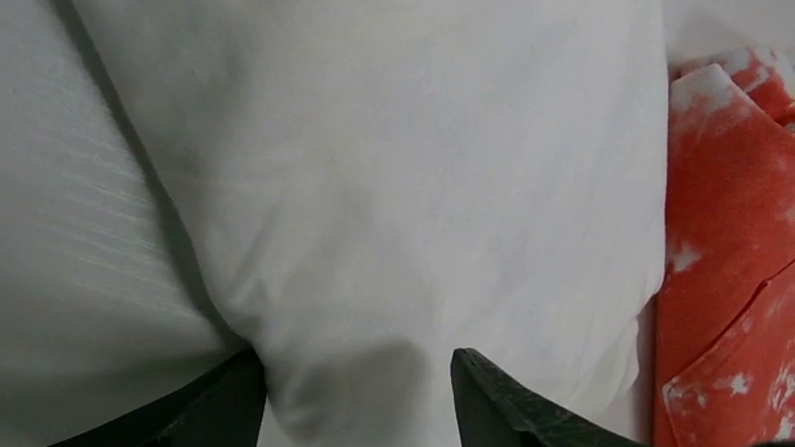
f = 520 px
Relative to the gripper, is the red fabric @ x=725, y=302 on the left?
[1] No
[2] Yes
1
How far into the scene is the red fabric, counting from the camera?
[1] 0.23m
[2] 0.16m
1
